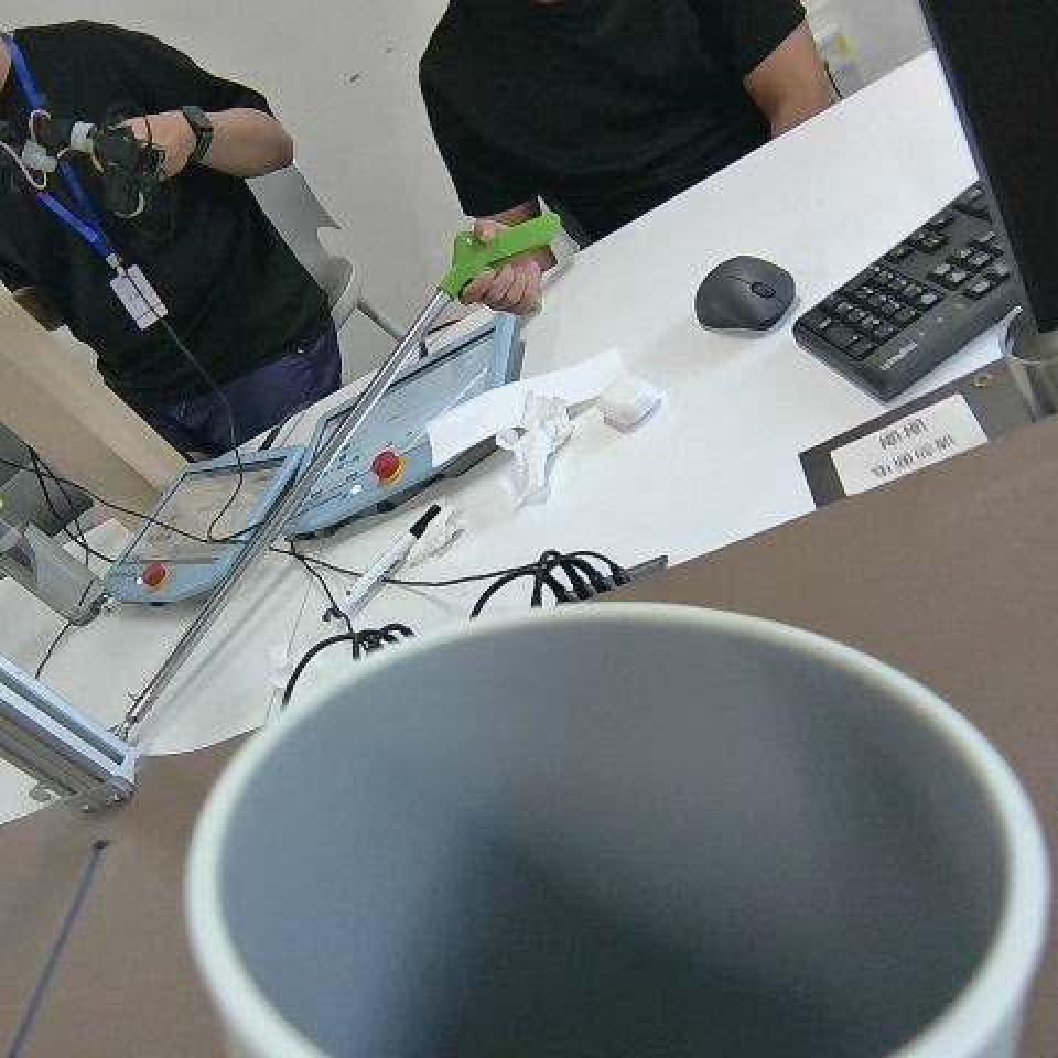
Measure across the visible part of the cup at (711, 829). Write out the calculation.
Physical size ~ 8.7 cm
Endpoints: (197, 829), (1039, 829)
Apparent size = 1039 - 197 = 842 px
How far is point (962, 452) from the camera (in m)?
0.512
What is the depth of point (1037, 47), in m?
0.406
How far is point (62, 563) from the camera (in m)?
1.322
